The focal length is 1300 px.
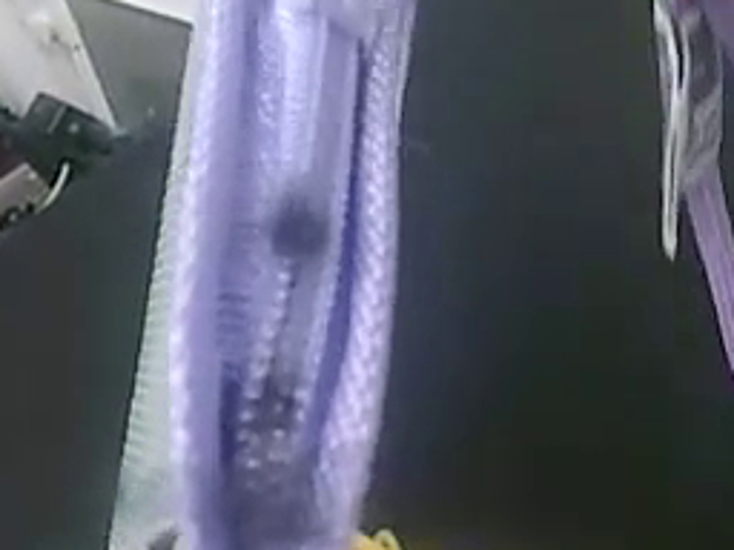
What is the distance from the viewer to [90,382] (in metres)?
0.41

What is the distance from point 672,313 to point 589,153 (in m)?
0.08

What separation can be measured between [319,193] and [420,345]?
0.28 meters

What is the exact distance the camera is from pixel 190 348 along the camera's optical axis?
0.11 m

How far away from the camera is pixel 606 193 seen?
1.394 ft

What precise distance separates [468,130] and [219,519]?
37.2cm

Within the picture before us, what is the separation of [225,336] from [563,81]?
382mm

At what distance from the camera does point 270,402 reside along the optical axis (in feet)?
0.37

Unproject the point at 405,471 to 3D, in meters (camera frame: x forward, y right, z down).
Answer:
(0.357, 0.011, 0.054)

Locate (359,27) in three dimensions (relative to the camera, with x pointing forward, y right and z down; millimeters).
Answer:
(130, -1, -24)

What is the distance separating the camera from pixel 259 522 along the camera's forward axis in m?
0.11

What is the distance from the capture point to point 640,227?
0.41 metres

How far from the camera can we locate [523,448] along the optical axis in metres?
0.35

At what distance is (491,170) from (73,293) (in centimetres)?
15.1

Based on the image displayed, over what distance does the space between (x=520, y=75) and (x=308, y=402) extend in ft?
1.28

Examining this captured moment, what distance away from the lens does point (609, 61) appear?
0.48 m

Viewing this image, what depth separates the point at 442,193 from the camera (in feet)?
1.47

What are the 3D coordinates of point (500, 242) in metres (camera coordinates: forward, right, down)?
(0.420, 0.043, -0.011)
